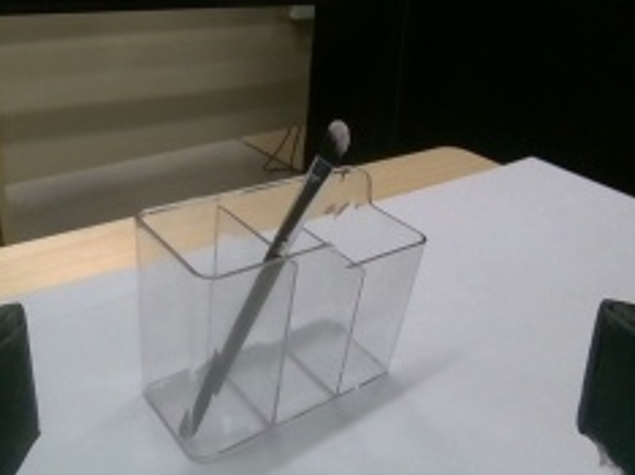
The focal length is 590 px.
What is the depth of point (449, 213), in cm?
50.8
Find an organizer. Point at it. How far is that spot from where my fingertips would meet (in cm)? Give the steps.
Where the fingertips would meet: at (298, 326), depth ≈ 11.4 cm
Organizer: at (316, 351), depth ≈ 27.0 cm
Ahead = object depth - fingertip depth = 27.0 - 11.4 = 15.6 cm
Right of the fingertips ≈ 2.2 cm
Down from the fingertips ≈ 2.2 cm
Distance = sqrt(ahead^2 + right^2 + down^2) = sqrt(15.6^2 + 2.2^2 + 2.2^2) = 15.9 cm
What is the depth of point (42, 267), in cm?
42.7
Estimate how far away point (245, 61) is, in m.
1.701
